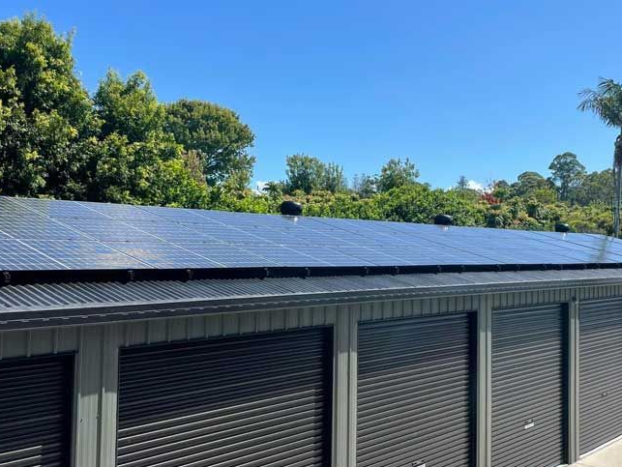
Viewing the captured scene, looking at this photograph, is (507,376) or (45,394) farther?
(507,376)

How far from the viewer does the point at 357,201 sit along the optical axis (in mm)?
45870

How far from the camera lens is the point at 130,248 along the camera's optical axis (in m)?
6.73

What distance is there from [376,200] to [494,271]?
32.6 m

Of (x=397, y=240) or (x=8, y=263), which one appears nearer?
(x=8, y=263)

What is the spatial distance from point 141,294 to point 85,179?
17.5m

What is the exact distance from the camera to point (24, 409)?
4558mm

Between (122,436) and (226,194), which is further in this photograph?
(226,194)

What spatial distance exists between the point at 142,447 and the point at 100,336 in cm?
108

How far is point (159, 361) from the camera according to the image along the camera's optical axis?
17.6ft

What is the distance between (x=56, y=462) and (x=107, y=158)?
723 inches

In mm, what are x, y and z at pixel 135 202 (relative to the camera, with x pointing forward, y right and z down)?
(22191, -6288, -1107)

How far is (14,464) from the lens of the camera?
4473 millimetres

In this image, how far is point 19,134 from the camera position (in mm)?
19561

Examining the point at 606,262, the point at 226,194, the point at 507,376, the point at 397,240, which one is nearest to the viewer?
the point at 507,376

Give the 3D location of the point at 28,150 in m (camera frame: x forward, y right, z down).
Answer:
(19.54, -8.91, -2.62)

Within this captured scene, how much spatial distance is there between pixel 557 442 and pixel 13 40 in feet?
71.4

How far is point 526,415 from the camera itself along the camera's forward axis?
10.0m

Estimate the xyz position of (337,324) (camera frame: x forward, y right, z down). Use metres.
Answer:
(6.86, 0.29, 1.02)

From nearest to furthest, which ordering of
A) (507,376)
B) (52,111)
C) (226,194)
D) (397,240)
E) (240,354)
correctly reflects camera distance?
(240,354) → (507,376) → (397,240) → (52,111) → (226,194)

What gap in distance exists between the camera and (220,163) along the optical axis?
74.2 m

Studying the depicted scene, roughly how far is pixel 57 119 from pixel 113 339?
688 inches

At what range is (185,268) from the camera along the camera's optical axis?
6270 millimetres
